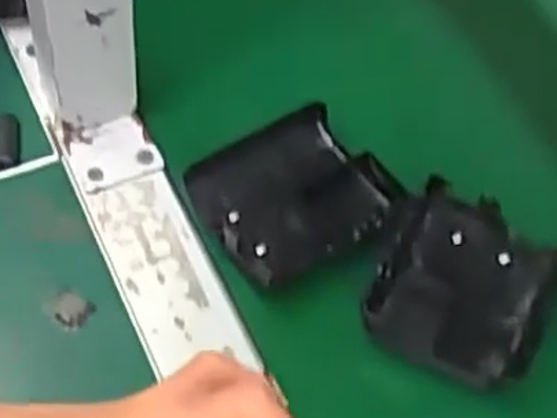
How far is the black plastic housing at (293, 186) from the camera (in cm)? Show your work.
Opposite edges: (213, 240), (373, 157)
Physical span ≈ 8.1 cm
Span in the image = √((373 − 213)² + (240 − 157)²) = 180 px
Focal length ≈ 920 px
Depth = focal length × physical span / span in the image = 920 × 8.1 / 180 = 41.4 cm
